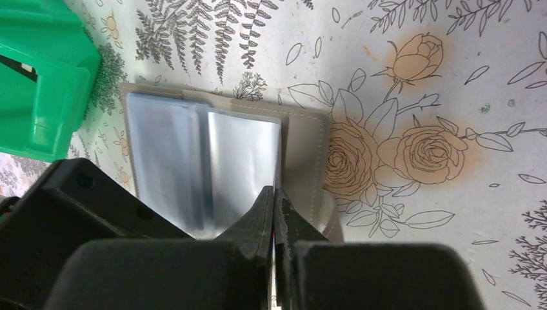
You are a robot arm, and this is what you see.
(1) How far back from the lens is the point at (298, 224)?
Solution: I'd say 9.2 cm.
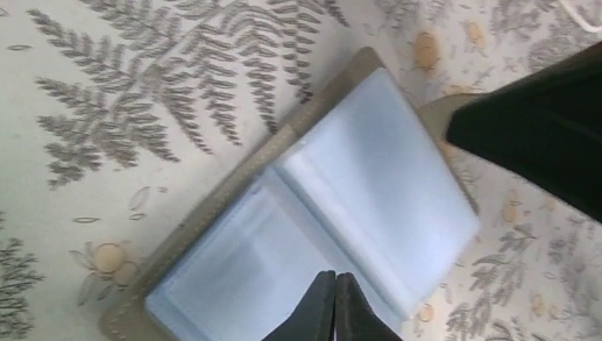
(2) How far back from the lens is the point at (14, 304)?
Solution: I'd say 15.0 cm.
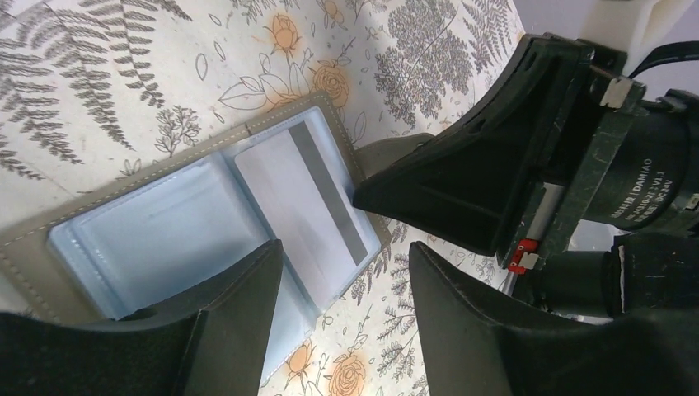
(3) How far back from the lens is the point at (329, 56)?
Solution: I'd say 21.6 cm.
